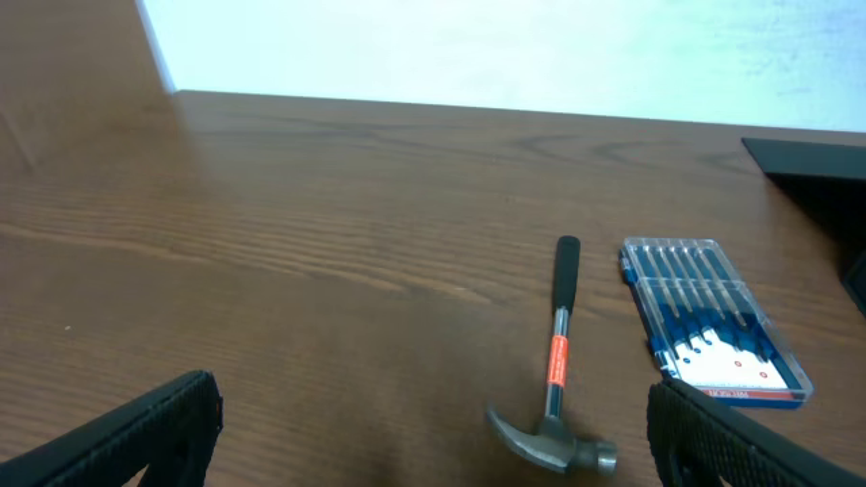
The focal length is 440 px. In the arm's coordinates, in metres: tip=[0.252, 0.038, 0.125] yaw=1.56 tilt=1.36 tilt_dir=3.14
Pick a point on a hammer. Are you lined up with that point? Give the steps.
Hammer: at (551, 448)
Where the gripper would land, going straight down: below the picture
Error right in the picture ~ 0.054 m
Error up in the picture ~ 0.052 m
Picture right, in the arm's axes = (cos(yaw), sin(yaw)) = (cos(1.56), sin(1.56)) = (0.011, 1.000)
Picture up, in the arm's axes = (-sin(yaw), cos(yaw)) = (-1.000, 0.011)
Move = error right * picture right + error up * picture up = 0.054 * (0.011, 1.000) + 0.052 * (-1.000, 0.011) = (-0.051, 0.055) m
Goal = tip + move = (0.252, 0.038) + (-0.051, 0.055) = (0.201, 0.093) m
Length of the move = sqrt((-0.051)**2 + 0.055**2) = 0.075 m
Lined up (within 0.02 m)? 0.075 >= 0.02, so no
